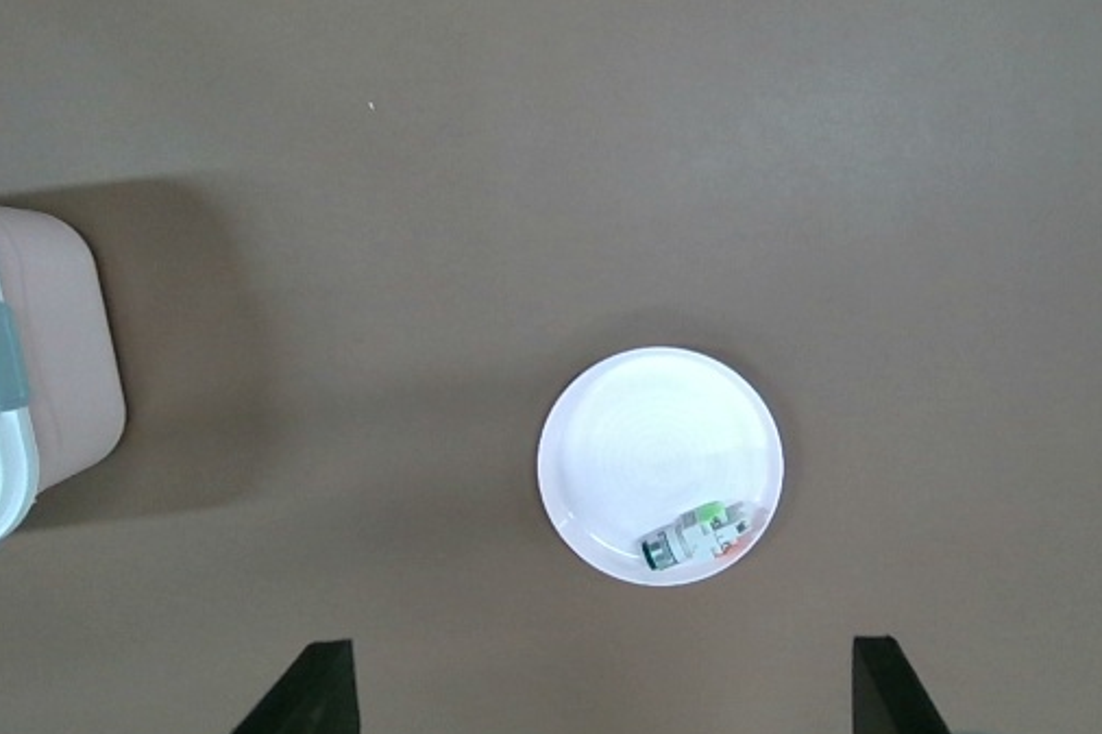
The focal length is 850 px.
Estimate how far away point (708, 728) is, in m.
0.678
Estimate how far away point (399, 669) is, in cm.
67.7
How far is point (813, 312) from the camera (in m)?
0.631
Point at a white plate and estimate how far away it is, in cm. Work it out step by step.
Pixel: (634, 443)
Endpoints: (536, 467), (782, 467)
Apparent span = 782 − 536 = 246 px
Actual span ≈ 18.5 cm
Distance from the camera = focal length × actual span / apparent span = 850 × 18.5 / 246 = 63.9 cm
